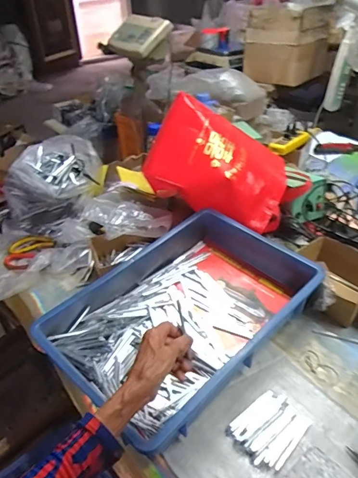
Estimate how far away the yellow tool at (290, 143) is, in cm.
117.6
